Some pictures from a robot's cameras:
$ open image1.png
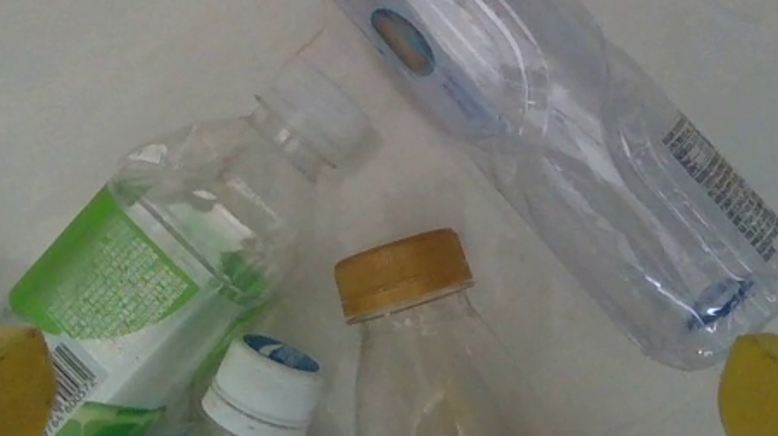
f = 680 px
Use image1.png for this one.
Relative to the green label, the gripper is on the right.
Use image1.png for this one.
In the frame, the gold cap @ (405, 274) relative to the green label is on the right.
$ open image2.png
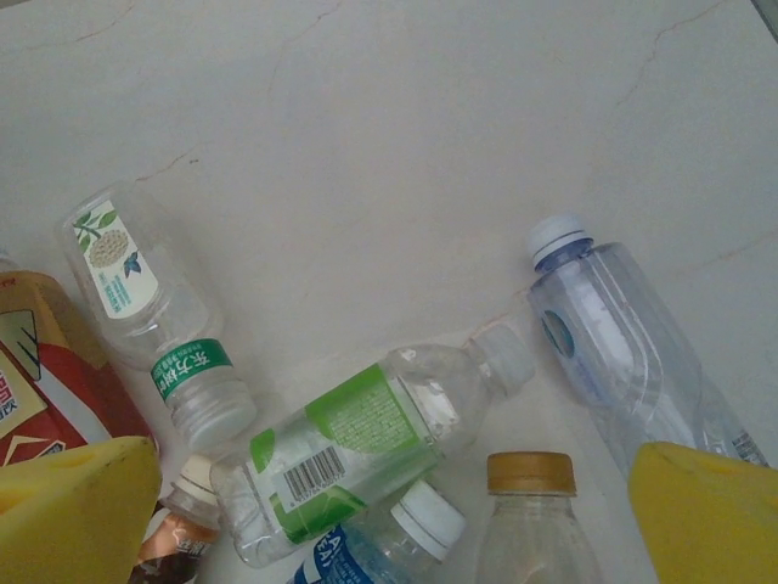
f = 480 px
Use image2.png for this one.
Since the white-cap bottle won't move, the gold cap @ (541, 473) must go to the left in the image to meet it.
